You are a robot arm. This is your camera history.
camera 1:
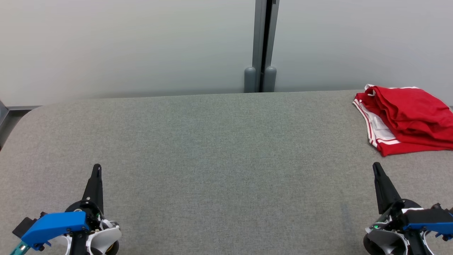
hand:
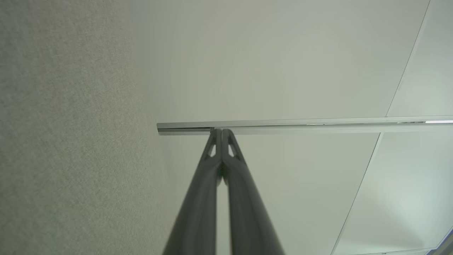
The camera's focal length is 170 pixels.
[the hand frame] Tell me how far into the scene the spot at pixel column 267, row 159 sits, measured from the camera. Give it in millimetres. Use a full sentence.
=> The spot at pixel column 267, row 159 appears at a camera distance of 823 mm.
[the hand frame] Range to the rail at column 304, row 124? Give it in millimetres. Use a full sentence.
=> Relative to the camera, the rail at column 304, row 124 sits at a depth of 747 mm.
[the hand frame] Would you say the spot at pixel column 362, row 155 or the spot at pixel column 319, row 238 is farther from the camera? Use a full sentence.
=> As for the spot at pixel column 362, row 155 and the spot at pixel column 319, row 238, the farther away is the spot at pixel column 319, row 238.
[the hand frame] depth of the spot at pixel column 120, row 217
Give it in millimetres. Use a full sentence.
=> In camera coordinates, the spot at pixel column 120, row 217 has a depth of 250 mm.
